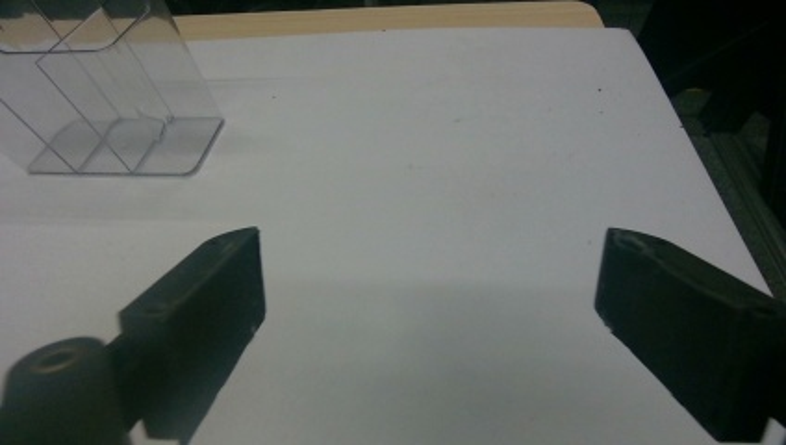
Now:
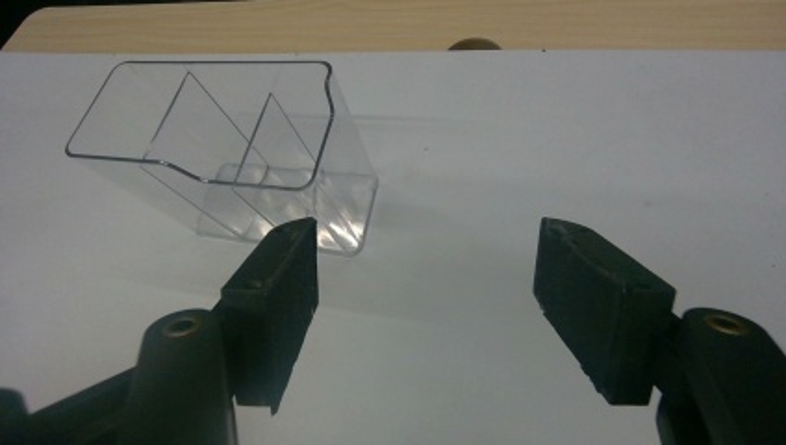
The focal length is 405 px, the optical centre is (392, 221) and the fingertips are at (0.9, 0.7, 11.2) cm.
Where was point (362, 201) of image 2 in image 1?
[204, 135]
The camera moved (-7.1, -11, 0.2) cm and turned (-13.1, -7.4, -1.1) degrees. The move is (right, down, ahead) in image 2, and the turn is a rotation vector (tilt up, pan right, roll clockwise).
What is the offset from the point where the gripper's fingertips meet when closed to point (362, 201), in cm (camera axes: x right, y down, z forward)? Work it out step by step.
Match in image 1: (204, 135)
Lens distortion: small
Corrected for the turn = (204, 135) rotated by (13.1, 7.4, 1.1) degrees = (255, 35)
Parallax in y = 35 - 201 = -166 px
Pixels from centre = 35 - 221 = -186 px
Depth = (focal length * move down - pixels from centre * move ahead) / parallax = (405 * (-11) - (-186) * 0.2) / (-166) = (-4455 - (-37.2)) / (-166) = -4417.8 / (-166) = 26.6 cm
Right of the camera = (x - centre x) * depth / focal length = (362 - 392) * 26.6 / 405 = -2.0 cm
Down from the camera = (y - centre y) * depth / focal length = (201 - 221) * 26.6 / 405 = -1.3 cm
From the fingertips = (right, down, depth) - fingertips = (-2.0, -1.3, 26.6) - (0.9, 0.7, 11.2) = (-2.9, -2.0, 15.4) cm
Between the fingers? no
